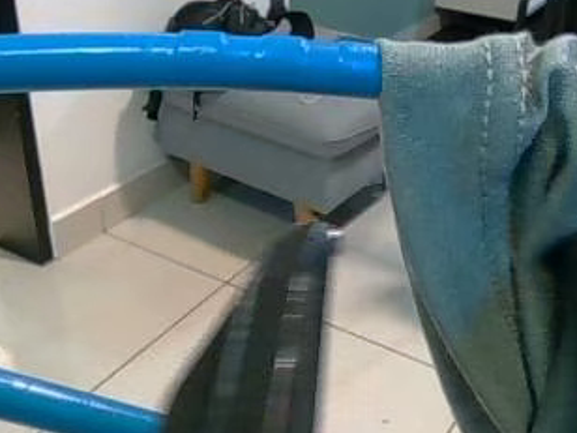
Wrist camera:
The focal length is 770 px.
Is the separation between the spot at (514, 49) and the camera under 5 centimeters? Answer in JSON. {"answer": false}
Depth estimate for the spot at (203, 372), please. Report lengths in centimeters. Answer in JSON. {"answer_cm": 8.4}
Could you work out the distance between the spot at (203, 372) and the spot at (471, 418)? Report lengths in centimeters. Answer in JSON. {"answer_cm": 5.2}
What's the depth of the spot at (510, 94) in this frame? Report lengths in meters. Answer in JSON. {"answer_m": 0.093}
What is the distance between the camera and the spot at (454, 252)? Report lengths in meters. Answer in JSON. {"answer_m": 0.098}
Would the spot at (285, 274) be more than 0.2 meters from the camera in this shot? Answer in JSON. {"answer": false}
